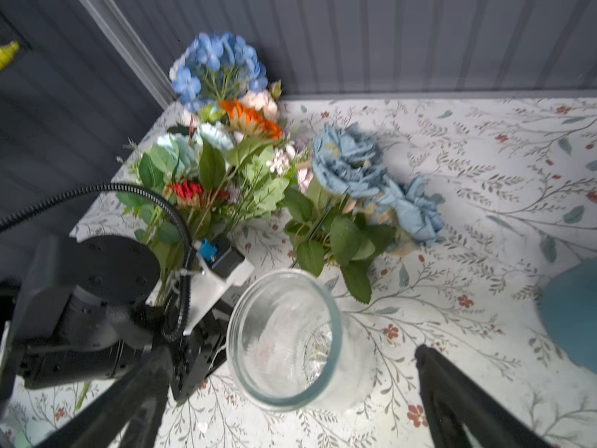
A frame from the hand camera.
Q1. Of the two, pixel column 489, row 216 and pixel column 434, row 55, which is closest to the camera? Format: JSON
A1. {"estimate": "pixel column 489, row 216"}

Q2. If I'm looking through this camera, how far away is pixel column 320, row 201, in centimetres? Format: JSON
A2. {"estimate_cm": 30.6}

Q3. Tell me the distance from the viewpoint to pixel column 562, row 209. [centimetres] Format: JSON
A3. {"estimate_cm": 30.8}

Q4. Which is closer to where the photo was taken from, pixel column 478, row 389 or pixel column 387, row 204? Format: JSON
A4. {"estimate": "pixel column 478, row 389"}

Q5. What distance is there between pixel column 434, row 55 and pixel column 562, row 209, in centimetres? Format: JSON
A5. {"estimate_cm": 28.6}

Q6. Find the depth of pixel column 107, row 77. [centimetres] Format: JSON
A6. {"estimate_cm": 62.4}

